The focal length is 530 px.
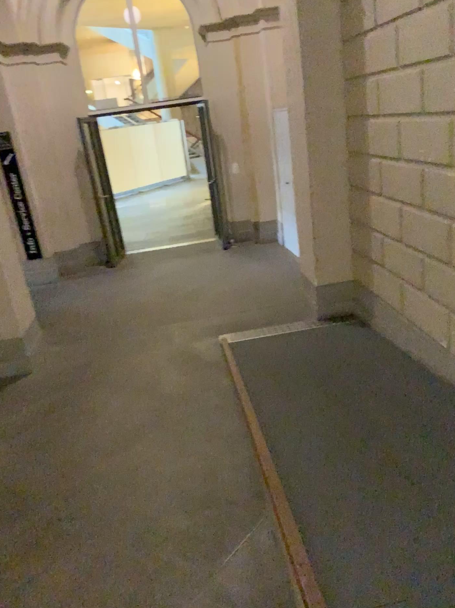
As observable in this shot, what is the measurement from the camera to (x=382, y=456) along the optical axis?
2.61 meters

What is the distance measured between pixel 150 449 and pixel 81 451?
0.46m

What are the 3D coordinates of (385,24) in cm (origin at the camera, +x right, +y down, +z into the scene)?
(98, -172, 324)

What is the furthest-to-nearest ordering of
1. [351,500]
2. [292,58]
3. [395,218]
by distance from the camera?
[292,58] → [395,218] → [351,500]

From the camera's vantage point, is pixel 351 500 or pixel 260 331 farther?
pixel 260 331

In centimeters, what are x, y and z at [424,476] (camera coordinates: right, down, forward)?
(90, 79, 241)

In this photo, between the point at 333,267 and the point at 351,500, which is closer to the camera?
the point at 351,500

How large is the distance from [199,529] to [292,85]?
3560 mm

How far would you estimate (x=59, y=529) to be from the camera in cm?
275

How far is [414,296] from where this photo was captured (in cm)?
344

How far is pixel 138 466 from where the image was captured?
10.4 ft

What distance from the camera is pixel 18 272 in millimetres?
4729

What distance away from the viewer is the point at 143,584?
7.74ft

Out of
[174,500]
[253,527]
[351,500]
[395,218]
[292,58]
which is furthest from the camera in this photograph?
[292,58]

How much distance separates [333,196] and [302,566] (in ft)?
10.7

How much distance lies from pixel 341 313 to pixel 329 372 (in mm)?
1305

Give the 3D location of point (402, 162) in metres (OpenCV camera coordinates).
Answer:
(1.11, -0.89, 3.31)

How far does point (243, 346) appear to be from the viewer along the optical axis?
4.43 meters

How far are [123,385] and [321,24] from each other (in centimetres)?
323

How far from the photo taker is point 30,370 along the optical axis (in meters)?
4.66

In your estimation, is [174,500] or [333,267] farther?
[333,267]

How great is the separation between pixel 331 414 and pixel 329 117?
2.52 metres

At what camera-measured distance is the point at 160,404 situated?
3836 millimetres
